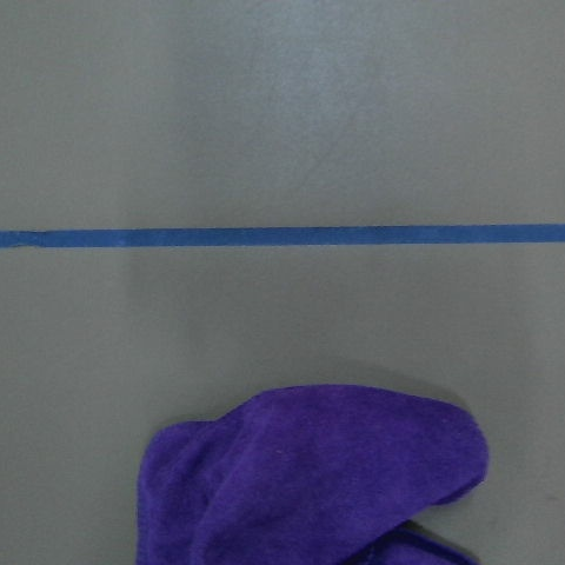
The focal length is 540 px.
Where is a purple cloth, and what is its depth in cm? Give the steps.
Position in the image: (308, 476)
Edges: (140, 474), (484, 474)
Size in the image = 484 - 140 = 344 px
Physical size ~ 16.9 cm
Distance from the camera = focal length * physical size / size in the image = 540 * 16.9 / 344 = 26.5 cm
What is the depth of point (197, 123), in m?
0.31
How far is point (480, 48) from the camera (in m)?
0.31
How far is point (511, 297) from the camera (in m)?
0.29
